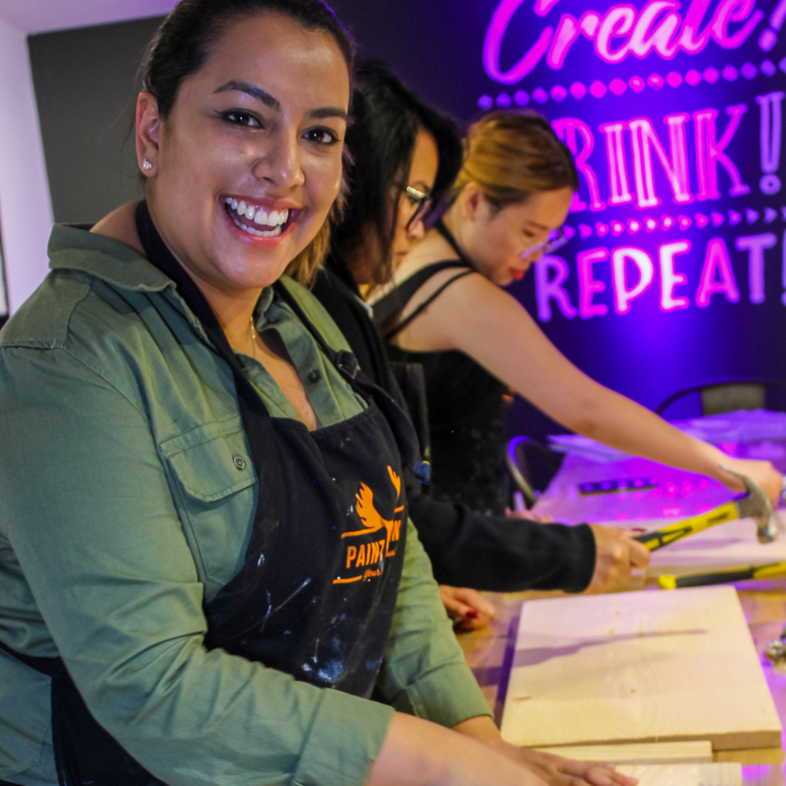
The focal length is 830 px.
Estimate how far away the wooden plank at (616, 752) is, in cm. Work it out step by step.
Edge pixels: (540, 750), (711, 744)
True size: about 18.9 cm
Size in pixels = sqrt((711 - 540)^2 + (750 - 744)^2) = 171 px
Distance from the camera = focal length * true size / size in pixels = 830 * 18.9 / 171 = 91.7 cm
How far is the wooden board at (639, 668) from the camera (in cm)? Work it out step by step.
Edge pixels: (502, 719), (780, 721)
True size: about 35.8 cm
Size in pixels = sqrt((780 - 502)^2 + (721 - 719)^2) = 278 px
Distance from the camera = focal length * true size / size in pixels = 830 * 35.8 / 278 = 106.9 cm
